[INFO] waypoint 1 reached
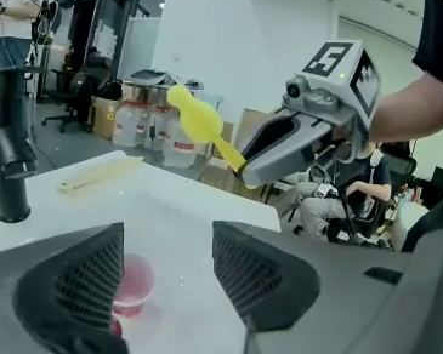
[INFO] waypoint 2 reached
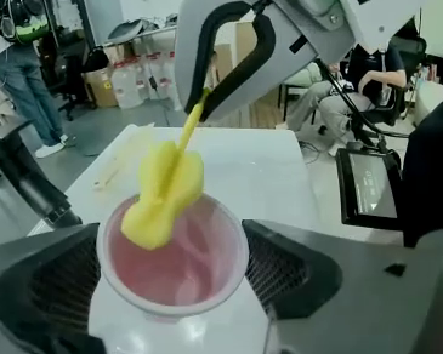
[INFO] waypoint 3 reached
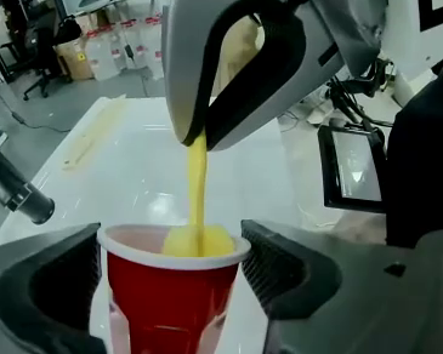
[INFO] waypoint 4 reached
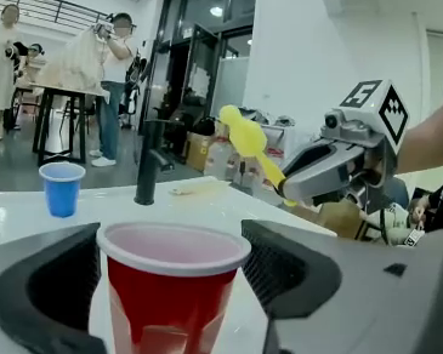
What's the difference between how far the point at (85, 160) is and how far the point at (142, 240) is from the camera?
1.42 metres.
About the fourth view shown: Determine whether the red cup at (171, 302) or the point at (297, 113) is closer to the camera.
The red cup at (171, 302).
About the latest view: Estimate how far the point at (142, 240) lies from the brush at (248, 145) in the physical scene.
0.13 metres.
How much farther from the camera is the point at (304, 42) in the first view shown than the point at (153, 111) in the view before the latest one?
1.57 metres.
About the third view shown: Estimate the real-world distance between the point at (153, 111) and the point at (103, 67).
1.77 metres.
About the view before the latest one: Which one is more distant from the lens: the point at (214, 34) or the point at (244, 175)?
The point at (244, 175).
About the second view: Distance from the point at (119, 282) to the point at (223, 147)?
0.34 metres.
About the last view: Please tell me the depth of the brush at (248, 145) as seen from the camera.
0.18 metres.
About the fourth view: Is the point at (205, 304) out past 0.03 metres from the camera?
Yep.
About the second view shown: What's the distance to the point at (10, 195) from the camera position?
0.78 metres.
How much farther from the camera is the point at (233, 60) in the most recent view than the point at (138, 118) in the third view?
2.76 metres.
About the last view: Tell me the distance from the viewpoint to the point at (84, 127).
1.37 metres.
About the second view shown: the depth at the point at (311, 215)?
0.27 metres.
